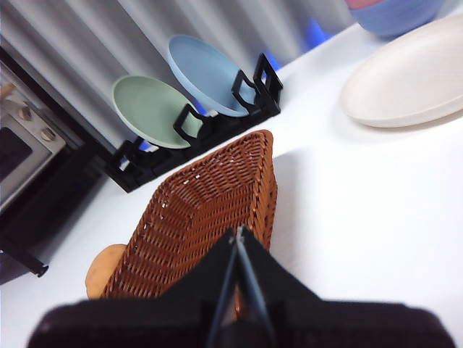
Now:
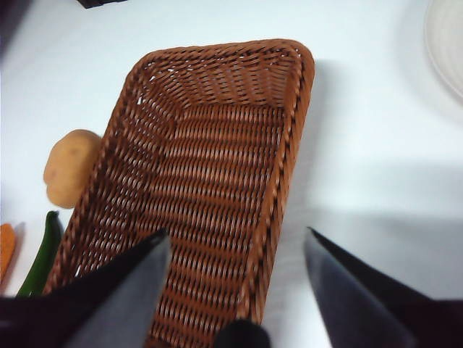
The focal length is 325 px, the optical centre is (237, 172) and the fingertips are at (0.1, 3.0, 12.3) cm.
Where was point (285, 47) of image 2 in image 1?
[253, 133]
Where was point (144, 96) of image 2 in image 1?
[166, 203]
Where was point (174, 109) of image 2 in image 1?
[189, 211]
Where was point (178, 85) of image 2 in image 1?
[190, 192]
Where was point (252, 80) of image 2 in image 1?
[239, 166]
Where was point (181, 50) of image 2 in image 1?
[190, 165]
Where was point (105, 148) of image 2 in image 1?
[136, 235]
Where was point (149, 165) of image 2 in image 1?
[171, 247]
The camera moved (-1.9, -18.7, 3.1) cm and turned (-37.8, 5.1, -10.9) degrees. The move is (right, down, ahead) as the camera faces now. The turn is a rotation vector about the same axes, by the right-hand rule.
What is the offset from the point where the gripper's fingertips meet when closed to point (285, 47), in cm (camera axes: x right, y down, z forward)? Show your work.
Match in image 1: (253, 133)
Lens distortion: small
With the camera's turn undone = (253, 133) rotated by (37.8, -5.1, 10.9) degrees = (260, -144)
Shift in y = -144 - 47 = -191 px
Pixels from centre = -144 - 172 = -316 px
Depth = (focal length * move down - pixels from centre * move ahead) / shift = (325 * (-18.7) - (-316) * 3.1) / (-191) = (-6077.5 - (-979.6)) / (-191) = -5097.9 / (-191) = 26.7 cm
Right of the camera = (x - centre x) * depth / focal length = (285 - 237) * 26.7 / 325 = 3.9 cm
Down from the camera = (y - centre y) * depth / focal length = (47 - 172) * 26.7 / 325 = -10.3 cm
From the fingertips = (right, down, depth) - fingertips = (3.9, -10.3, 26.7) - (0.1, 3.0, 12.3) = (3.8, -13.3, 14.4) cm
Is that point where the fingertips would close? no
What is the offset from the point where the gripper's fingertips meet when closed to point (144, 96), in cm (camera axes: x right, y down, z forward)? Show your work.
Match in image 1: (166, 203)
Lens distortion: small
With the camera's turn undone = (166, 203) rotated by (37.8, -5.1, 10.9) degrees = (135, -58)
Shift in y = -58 - 96 = -154 px
Pixels from centre = -58 - 172 = -230 px
Depth = (focal length * move down - pixels from centre * move ahead) / shift = (325 * (-18.7) - (-230) * 3.1) / (-154) = (-6077.5 - (-713)) / (-154) = -5364.5 / (-154) = 34.8 cm
Right of the camera = (x - centre x) * depth / focal length = (144 - 237) * 34.8 / 325 = -10.0 cm
Down from the camera = (y - centre y) * depth / focal length = (96 - 172) * 34.8 / 325 = -8.1 cm
From the fingertips = (right, down, depth) - fingertips = (-10.0, -8.1, 34.8) - (0.1, 3.0, 12.3) = (-10.1, -11.1, 22.5) cm
Is that point where the fingertips would close? no
